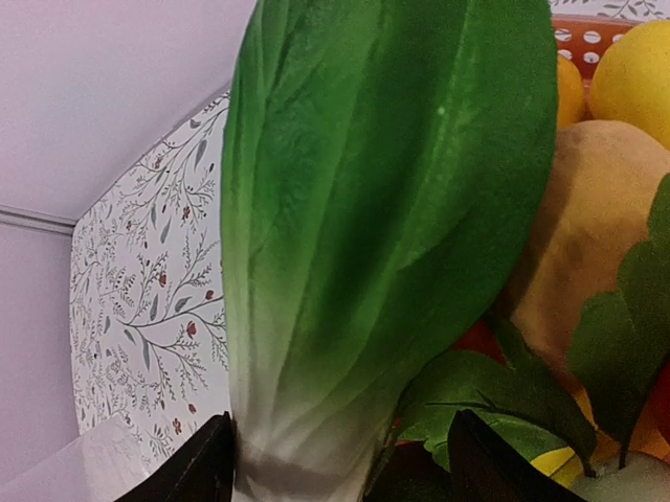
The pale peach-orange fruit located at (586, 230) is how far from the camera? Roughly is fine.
7 cm

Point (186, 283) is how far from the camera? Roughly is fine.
31 cm

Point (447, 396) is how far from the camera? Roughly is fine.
11 cm

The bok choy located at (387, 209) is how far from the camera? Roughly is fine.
6 cm

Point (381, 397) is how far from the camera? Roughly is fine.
8 cm

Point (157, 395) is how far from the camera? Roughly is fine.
32 cm

